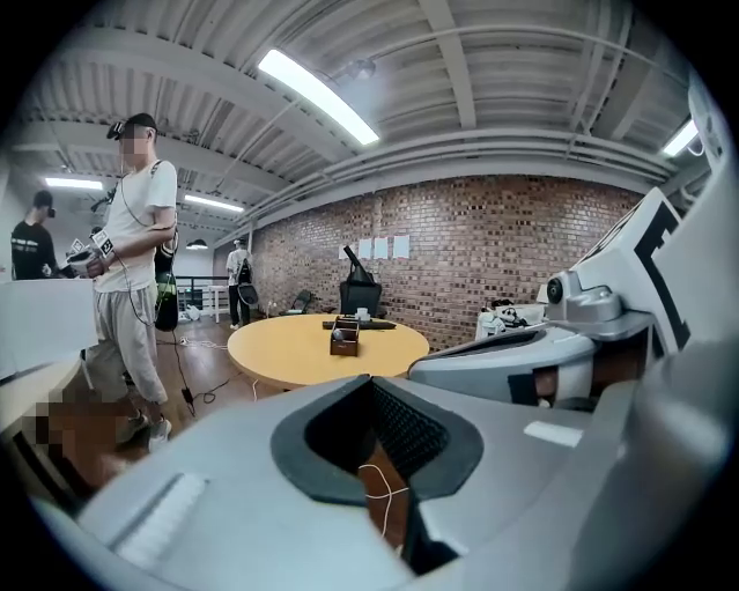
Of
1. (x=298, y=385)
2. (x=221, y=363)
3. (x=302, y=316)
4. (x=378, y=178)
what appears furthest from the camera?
(x=378, y=178)

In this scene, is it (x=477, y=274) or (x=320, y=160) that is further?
(x=320, y=160)

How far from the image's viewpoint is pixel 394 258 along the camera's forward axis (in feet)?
7.416

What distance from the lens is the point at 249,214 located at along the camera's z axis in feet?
11.884

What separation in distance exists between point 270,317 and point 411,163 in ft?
13.622

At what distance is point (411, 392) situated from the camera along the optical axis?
0.083 metres

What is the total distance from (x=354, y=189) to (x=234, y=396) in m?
3.071

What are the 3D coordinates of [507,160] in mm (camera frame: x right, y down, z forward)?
(1649, -1609, 1430)

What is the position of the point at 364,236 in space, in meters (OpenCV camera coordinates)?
(-0.068, -0.865, 2.471)

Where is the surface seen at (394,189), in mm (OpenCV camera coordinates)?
(358, -1493, 2202)

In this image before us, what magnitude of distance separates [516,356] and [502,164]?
8.540ft

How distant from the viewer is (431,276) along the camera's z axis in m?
2.038

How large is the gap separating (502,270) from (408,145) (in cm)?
174.0

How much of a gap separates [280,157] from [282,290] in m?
2.575

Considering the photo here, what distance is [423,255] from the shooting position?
2071 mm

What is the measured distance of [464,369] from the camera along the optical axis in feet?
0.262

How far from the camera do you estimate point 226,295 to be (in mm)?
3550

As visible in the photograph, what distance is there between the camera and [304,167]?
2.538m

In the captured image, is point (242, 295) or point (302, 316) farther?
point (242, 295)

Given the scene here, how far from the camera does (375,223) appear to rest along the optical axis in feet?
7.806

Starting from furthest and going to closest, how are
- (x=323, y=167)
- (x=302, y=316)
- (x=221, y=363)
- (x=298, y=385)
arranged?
(x=323, y=167) > (x=221, y=363) > (x=302, y=316) > (x=298, y=385)

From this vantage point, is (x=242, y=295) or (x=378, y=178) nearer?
(x=378, y=178)

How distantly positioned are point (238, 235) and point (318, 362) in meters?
5.487
